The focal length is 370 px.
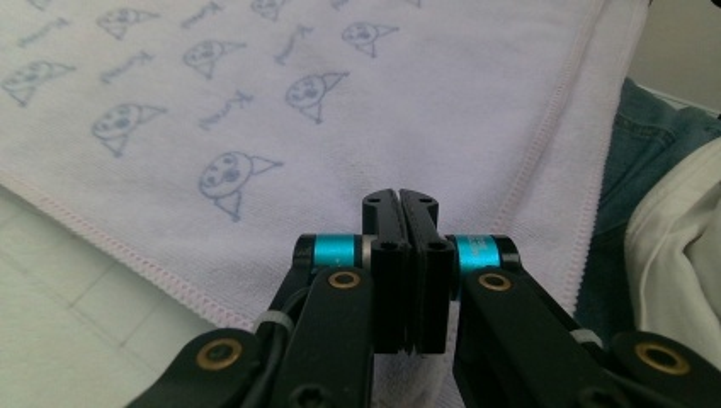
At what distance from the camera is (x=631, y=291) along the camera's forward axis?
20.4 centimetres

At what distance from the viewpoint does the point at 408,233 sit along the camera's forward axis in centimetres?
9.2

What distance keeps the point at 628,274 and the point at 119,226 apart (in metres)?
0.25

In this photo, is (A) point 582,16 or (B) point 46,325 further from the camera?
(A) point 582,16

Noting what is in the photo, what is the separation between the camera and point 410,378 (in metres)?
0.09

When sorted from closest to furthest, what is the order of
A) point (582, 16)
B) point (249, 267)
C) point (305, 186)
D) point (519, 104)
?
point (249, 267), point (305, 186), point (519, 104), point (582, 16)

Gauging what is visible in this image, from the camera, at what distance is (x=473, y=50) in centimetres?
19.8

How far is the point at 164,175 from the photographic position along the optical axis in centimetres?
13.8

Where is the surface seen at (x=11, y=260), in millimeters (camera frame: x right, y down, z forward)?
(-120, 20, 126)

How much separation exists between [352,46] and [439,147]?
78 millimetres

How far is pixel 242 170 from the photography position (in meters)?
0.14

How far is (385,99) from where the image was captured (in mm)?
176

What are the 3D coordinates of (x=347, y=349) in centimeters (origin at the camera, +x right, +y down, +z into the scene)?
(-0.2, 2.2, 5.5)

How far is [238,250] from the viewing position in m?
0.11

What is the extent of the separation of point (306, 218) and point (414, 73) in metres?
0.10

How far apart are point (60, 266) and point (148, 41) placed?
12.8 centimetres

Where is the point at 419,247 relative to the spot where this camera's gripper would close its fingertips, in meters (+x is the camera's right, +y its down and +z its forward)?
(0.003, 0.002, -0.032)

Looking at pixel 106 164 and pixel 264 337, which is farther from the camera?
pixel 106 164

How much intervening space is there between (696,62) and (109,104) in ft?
4.69

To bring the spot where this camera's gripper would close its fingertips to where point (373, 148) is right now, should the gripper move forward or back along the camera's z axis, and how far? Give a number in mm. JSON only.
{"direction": "forward", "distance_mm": 44}

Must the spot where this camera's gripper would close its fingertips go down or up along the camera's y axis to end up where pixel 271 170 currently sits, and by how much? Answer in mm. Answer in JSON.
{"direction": "up", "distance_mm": 20}

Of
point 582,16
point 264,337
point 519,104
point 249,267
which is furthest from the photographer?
point 582,16

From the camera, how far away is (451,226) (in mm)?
125

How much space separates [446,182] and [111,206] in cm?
12.1

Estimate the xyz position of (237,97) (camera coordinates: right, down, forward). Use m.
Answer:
(-0.058, -0.050, 0.173)

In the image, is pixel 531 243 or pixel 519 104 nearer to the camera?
pixel 531 243

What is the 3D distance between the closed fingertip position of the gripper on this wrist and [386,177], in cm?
3.6
